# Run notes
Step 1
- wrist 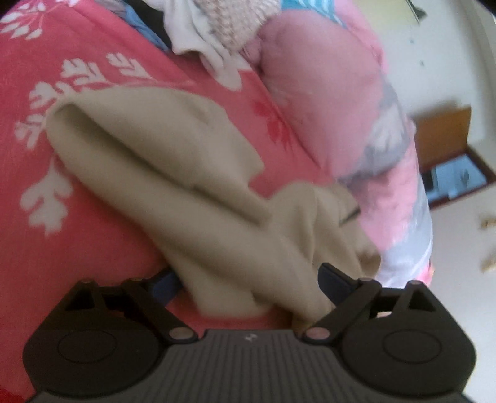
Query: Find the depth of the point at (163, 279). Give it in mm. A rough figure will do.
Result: ~113 mm
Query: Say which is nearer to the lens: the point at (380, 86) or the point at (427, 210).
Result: the point at (380, 86)
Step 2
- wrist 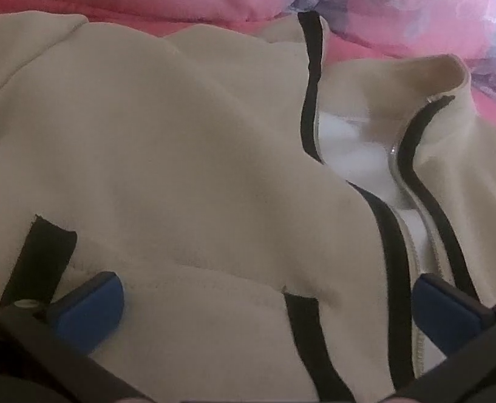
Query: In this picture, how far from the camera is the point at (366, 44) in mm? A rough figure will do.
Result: ~529 mm
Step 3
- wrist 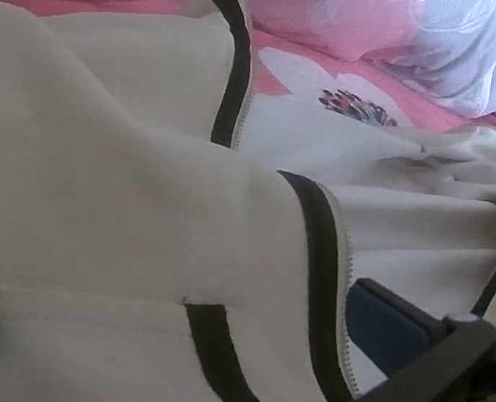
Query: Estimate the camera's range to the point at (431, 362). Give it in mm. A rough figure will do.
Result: ~85 mm
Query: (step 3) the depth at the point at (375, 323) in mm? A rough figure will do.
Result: ~124 mm
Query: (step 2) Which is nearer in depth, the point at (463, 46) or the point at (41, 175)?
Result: the point at (41, 175)
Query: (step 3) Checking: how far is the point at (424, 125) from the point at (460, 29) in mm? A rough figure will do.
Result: ~120 mm
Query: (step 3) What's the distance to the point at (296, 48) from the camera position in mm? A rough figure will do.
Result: ~553 mm
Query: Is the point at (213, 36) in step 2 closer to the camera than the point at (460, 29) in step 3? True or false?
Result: true
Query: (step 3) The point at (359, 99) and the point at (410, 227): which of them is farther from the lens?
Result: the point at (359, 99)
